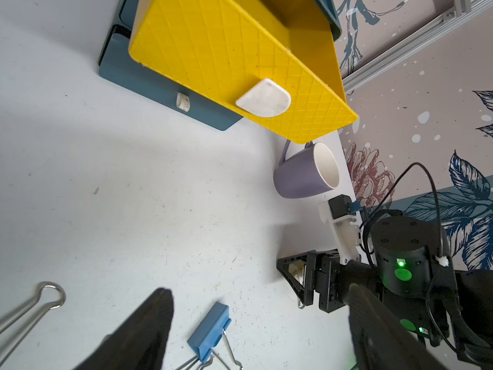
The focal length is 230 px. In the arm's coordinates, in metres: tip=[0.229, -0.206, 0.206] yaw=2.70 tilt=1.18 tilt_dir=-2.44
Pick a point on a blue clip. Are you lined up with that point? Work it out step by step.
Blue clip: at (205, 338)
Where the gripper would land if lowered vertically: (111, 304)
Error right in the image ≈ 0.096 m
Error up in the image ≈ -0.030 m
Image right, in the arm's axes = (cos(yaw), sin(yaw)) = (cos(2.70), sin(2.70)) = (-0.904, 0.427)
Image up, in the arm's axes = (-sin(yaw), cos(yaw)) = (-0.427, -0.904)
Move = error right · image right + error up · image up = 0.096 · (-0.904, 0.427) + (-0.030) · (-0.427, -0.904) = (-0.074, 0.068) m
New position = tip + move = (0.229, -0.206) + (-0.074, 0.068) = (0.155, -0.138) m
Distance to move = √((-0.074)² + 0.068²) = 0.100 m
Lined up (within 0.02 m)? 0.100 ≥ 0.02, so no
